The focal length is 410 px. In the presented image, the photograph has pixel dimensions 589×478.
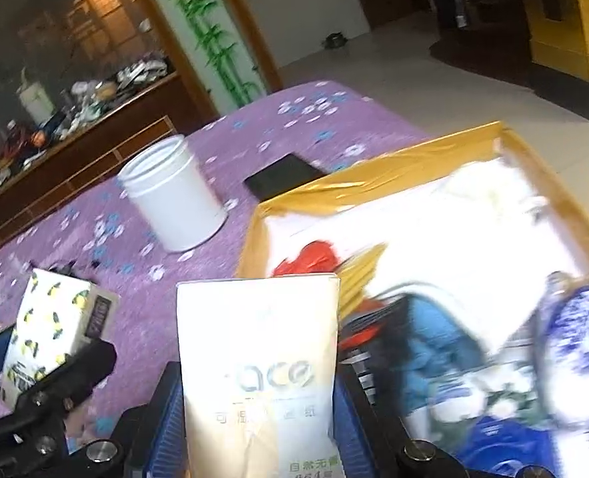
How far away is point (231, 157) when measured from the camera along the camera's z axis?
633 millimetres

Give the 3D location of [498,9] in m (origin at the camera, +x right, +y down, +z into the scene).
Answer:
(1.585, -1.760, 2.497)

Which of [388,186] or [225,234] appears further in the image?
[225,234]

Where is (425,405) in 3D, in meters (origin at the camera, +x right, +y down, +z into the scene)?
(0.062, 0.076, 0.174)

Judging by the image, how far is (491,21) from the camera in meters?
2.54

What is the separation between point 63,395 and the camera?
0.13m

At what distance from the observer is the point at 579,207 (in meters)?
0.20

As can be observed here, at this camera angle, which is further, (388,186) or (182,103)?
(182,103)

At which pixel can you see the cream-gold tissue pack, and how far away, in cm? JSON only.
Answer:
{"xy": [259, 383], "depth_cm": 11.0}

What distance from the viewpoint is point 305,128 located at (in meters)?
0.58

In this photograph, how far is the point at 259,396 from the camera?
0.11m

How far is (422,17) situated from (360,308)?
5048mm

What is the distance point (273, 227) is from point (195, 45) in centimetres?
120.7

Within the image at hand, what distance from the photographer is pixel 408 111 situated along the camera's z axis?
2.36m

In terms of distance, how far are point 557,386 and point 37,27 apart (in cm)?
164.1

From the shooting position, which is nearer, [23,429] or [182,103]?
[23,429]

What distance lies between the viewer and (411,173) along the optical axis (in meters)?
0.34
